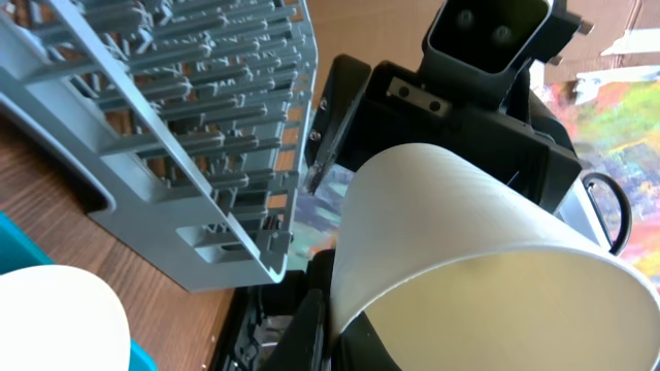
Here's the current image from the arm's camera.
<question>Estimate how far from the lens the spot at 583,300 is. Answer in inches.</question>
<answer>3.8 inches.</answer>
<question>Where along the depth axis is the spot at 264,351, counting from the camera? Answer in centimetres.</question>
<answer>45.8 centimetres.</answer>
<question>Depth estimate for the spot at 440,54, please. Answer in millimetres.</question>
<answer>172 millimetres.</answer>
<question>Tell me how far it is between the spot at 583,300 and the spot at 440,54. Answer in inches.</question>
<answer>5.0 inches.</answer>
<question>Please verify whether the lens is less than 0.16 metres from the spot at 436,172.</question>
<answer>Yep.</answer>
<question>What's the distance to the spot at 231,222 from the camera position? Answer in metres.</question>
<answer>0.266 metres.</answer>
